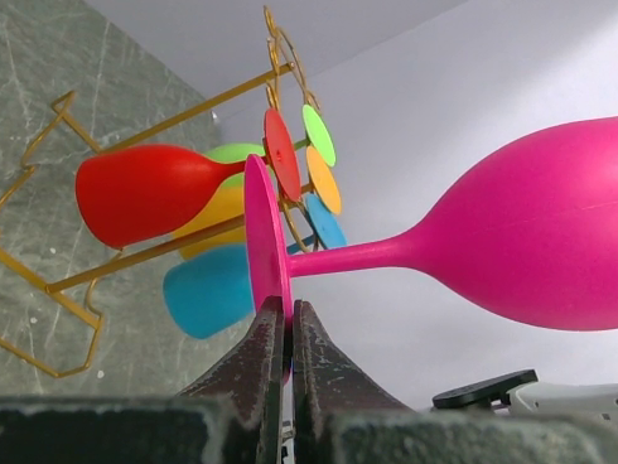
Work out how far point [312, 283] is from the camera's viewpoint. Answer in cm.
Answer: 101.4 cm
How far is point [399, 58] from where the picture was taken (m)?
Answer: 1.066 m
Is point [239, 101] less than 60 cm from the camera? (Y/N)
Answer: N
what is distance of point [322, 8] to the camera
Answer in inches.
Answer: 38.1 in
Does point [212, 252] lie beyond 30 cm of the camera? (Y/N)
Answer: Y
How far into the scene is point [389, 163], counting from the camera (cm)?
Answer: 101.5 cm
